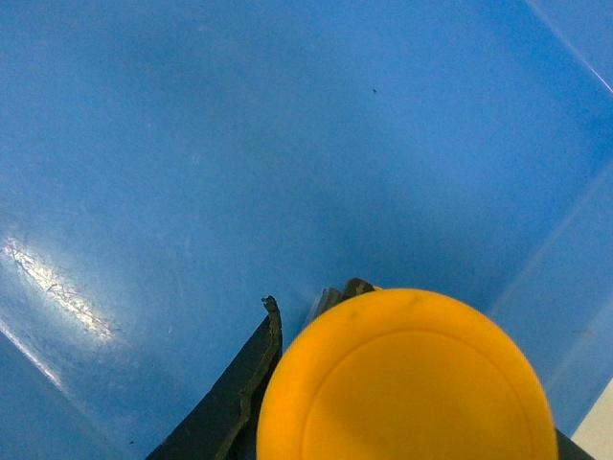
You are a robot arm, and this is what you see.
Input: Which one is farther, camera-wise: pixel (461, 178) or pixel (72, 242)? Answer in a sentence.
Output: I'd go with pixel (461, 178).
Input: Estimate the true distance between pixel (557, 241) and pixel (72, 242). Measure in m. Answer in a sentence.
Output: That's roughly 0.164 metres.
Input: Please report the distance between the lens and pixel (272, 305). Measure in m. Answer in a sentence.
Output: It's about 0.107 metres away.
Input: What's the range from the camera to pixel (152, 389) (m)? Tell me briefly.
Output: Looks like 0.102 metres.
